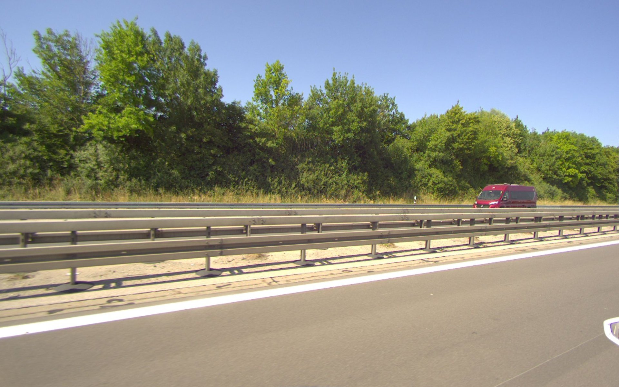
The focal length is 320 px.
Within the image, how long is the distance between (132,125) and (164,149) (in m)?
2.65

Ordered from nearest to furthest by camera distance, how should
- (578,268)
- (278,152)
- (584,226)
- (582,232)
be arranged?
(578,268), (582,232), (584,226), (278,152)

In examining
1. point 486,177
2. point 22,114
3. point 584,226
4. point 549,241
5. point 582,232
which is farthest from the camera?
point 486,177

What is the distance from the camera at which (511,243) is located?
10.2m

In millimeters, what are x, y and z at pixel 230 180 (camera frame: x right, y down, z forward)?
(-6265, -1119, 24497)

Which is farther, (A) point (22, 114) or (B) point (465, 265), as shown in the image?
(A) point (22, 114)

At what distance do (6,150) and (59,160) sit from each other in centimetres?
239

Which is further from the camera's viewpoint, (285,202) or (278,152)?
(278,152)

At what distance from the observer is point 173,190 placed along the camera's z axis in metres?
21.8

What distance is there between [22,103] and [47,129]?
8.35 feet

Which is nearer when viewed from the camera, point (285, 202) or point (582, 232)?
point (582, 232)

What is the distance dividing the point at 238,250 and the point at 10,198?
1803 centimetres

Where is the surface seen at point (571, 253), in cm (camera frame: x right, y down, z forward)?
(719, 152, 879)

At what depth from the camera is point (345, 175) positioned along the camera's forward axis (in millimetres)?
30244

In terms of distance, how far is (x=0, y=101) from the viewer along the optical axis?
1924cm

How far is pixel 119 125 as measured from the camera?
2001 cm

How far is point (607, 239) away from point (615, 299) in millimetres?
9355

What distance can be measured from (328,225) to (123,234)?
16.6ft

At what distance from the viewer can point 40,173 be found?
18.8 m

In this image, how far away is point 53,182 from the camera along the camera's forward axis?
18.8 metres

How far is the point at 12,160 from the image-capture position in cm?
1804

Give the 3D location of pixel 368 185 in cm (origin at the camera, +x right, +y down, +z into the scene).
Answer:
(564, -94, 3144)

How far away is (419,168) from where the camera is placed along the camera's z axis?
3566 cm
